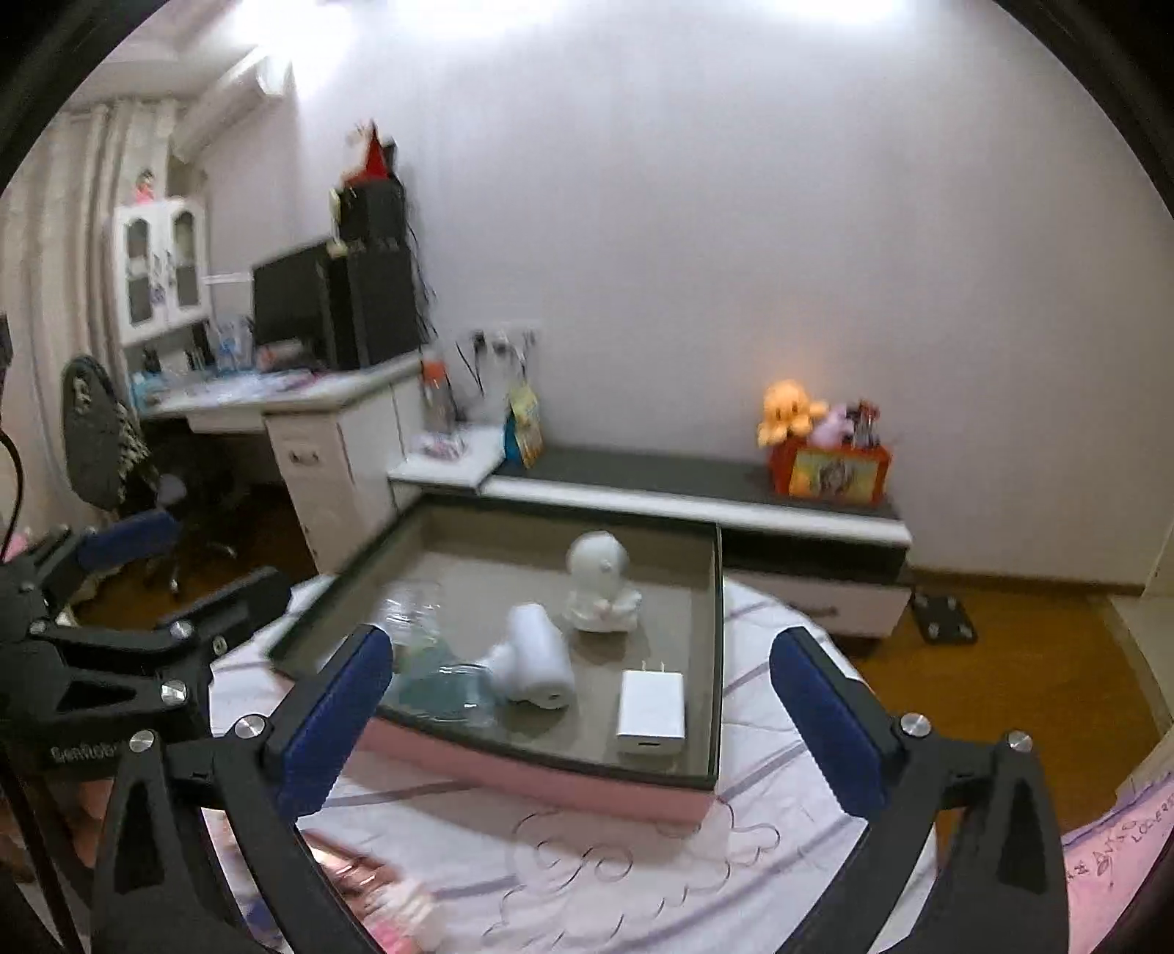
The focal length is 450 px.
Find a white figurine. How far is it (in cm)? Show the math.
Pixel: (601, 604)
Opposite edges: (602, 632), (605, 532)
Apparent size = sqrt((605 - 602)^2 + (632 - 532)^2) = 100 px
Actual size: about 7.2 cm
Depth = focal length * actual size / apparent size = 450 * 7.2 / 100 = 32.4 cm
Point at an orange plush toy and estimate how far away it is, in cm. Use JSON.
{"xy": [789, 412], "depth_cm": 107.2}
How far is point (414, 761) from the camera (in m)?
0.225
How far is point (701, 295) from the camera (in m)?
1.142
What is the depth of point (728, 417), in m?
1.288
